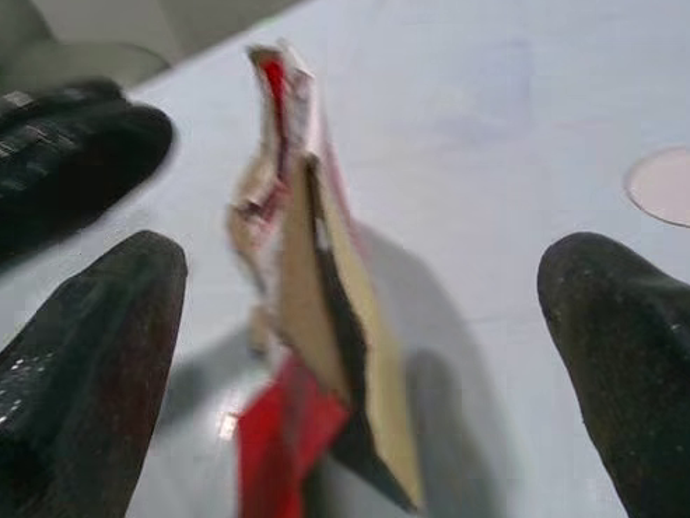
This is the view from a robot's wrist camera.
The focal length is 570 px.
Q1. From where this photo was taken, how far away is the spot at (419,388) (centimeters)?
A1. 18.3

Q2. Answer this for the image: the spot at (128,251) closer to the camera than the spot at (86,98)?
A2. yes

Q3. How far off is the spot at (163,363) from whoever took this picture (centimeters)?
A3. 8.8

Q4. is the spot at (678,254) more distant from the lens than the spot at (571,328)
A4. yes

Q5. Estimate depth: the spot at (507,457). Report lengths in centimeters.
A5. 16.2

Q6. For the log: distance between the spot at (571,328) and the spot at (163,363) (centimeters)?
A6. 6.5

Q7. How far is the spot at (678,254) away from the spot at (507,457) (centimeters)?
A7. 9.3

